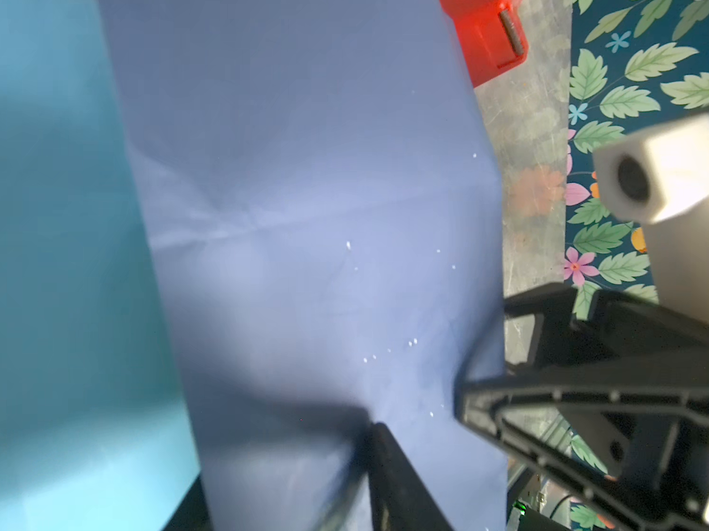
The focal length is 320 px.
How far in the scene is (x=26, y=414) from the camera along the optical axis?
0.287 feet

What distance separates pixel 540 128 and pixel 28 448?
563mm

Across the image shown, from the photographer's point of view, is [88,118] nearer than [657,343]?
Yes

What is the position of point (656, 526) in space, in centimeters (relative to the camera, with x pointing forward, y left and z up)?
(11.9, -9.6, -7.8)

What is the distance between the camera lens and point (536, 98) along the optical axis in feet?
1.480

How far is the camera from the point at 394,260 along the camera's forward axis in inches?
3.53

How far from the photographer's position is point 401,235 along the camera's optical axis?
0.091 meters

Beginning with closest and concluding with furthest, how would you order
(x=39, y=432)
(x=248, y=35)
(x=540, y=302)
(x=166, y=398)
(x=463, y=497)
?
1. (x=248, y=35)
2. (x=39, y=432)
3. (x=166, y=398)
4. (x=463, y=497)
5. (x=540, y=302)

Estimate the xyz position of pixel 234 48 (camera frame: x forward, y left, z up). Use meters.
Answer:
(0.061, 0.024, 0.041)

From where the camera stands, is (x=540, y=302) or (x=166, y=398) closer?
(x=166, y=398)

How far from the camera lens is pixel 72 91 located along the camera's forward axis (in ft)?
0.303

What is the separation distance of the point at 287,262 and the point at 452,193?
6.9 cm

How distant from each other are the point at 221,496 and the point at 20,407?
0.078 m

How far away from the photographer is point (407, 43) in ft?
0.327

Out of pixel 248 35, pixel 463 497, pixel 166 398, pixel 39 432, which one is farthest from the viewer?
pixel 463 497

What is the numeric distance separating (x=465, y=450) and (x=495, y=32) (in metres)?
0.205

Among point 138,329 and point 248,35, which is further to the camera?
point 138,329

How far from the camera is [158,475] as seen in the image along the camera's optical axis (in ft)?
0.388

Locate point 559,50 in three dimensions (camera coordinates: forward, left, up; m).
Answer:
(0.519, -0.299, 0.300)

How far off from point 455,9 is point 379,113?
0.507 ft

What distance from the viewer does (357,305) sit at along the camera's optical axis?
3.19 inches

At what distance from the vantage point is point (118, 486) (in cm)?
10.8

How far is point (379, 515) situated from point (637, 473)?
0.372 ft
